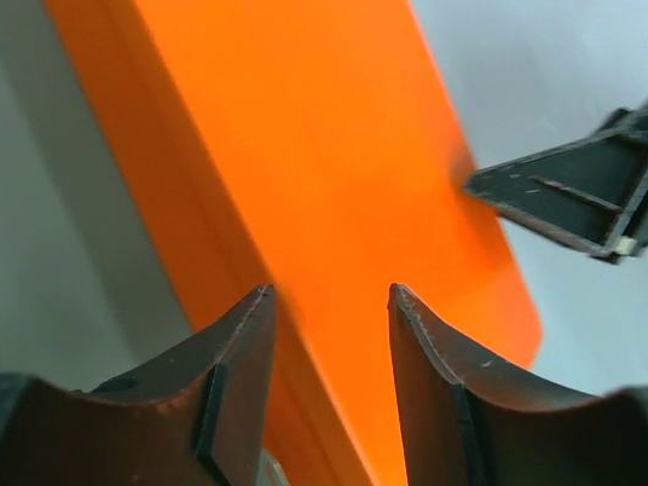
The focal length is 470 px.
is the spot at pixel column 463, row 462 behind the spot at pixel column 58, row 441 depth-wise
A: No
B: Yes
B
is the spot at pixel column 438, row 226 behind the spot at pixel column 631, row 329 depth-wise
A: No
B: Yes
A
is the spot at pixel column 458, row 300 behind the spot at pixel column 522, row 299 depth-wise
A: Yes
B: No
B
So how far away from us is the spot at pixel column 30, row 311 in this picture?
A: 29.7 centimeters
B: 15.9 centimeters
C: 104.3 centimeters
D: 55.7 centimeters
B
